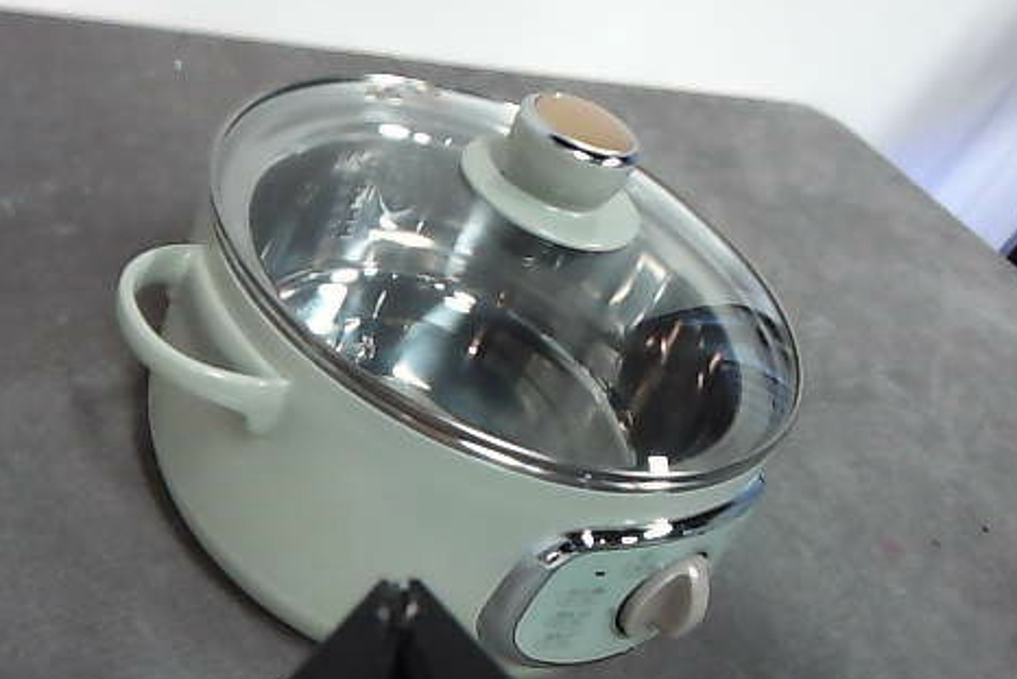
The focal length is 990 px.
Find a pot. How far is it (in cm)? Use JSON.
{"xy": [457, 356], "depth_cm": 47.5}
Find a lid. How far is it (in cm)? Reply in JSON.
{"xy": [548, 348], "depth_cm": 46.7}
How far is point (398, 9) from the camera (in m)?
0.809
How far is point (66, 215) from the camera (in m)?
0.542
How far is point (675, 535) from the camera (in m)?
0.328
